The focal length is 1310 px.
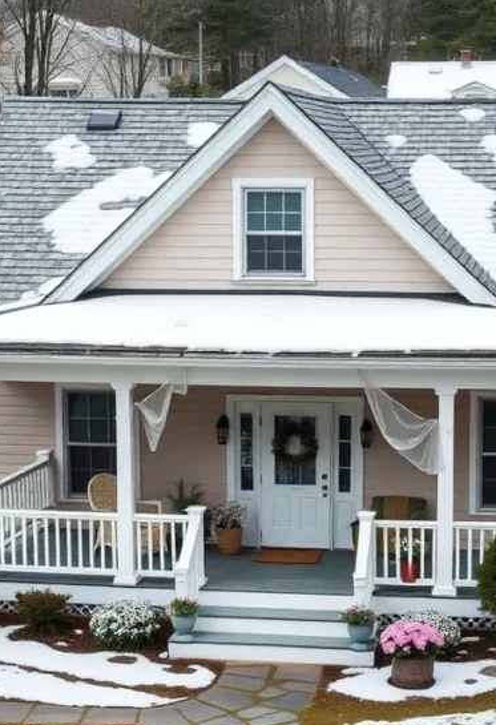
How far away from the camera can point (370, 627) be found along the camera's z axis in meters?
14.2

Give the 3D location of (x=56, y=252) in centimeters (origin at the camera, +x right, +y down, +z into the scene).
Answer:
(-266, -153, 1828)

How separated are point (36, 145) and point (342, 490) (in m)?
7.12

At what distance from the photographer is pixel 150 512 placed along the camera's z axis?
17.2m

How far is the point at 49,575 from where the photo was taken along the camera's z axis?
1600cm

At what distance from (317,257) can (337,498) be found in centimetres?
314

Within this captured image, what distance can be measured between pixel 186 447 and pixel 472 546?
3970 mm

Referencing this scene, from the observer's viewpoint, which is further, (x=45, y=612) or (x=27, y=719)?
(x=45, y=612)

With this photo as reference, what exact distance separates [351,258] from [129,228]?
290cm

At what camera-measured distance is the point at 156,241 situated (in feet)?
56.5

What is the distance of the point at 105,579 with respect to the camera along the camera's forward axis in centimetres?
1591

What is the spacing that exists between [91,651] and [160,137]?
8.14m

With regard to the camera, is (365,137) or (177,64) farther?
(177,64)

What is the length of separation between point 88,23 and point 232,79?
7.80 metres

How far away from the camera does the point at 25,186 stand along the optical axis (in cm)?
1919

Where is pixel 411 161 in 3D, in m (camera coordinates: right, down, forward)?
(2.32, -2.85, 18.60)

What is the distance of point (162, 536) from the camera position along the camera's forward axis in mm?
15361

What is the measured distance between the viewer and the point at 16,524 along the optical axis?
57.6 feet

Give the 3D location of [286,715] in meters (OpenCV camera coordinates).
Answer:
(0.37, 3.41, 12.72)

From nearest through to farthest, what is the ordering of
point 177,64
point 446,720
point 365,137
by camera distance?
point 446,720
point 365,137
point 177,64

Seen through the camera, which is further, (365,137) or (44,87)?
(44,87)

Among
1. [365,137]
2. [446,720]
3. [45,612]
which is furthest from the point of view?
[365,137]

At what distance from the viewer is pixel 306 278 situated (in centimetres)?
1703
